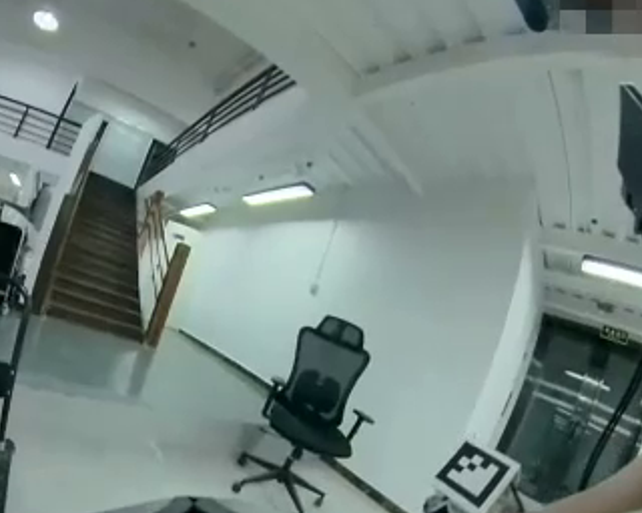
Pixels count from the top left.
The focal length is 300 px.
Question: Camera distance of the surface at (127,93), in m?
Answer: 6.02 meters.

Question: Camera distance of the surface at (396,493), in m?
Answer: 2.02 meters.

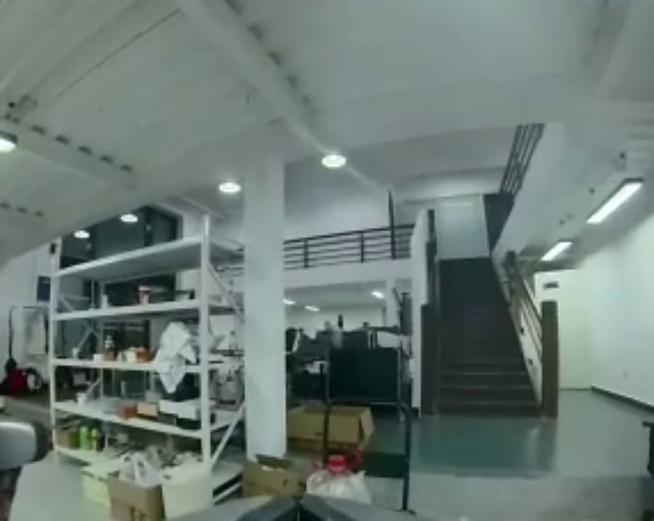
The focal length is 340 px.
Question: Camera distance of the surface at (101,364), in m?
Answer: 2.30 meters.

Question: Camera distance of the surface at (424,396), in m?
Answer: 3.70 meters.

